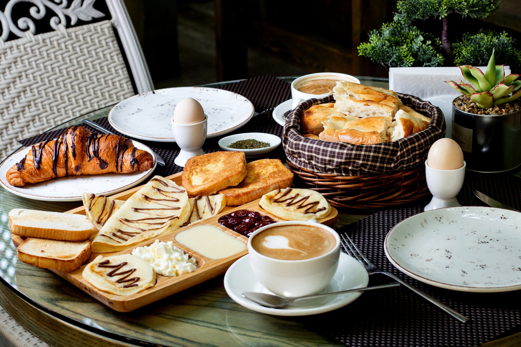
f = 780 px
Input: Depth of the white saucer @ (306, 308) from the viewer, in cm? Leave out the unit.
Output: 75.6
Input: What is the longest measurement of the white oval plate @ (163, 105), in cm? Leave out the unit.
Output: 22.9
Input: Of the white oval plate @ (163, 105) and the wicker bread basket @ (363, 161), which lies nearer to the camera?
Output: wicker bread basket
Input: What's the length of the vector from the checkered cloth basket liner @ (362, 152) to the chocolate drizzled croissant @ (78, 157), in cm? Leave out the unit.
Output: 38.3
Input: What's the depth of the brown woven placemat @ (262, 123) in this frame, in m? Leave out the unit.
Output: 1.206
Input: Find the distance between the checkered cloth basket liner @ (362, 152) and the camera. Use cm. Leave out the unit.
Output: 90.5
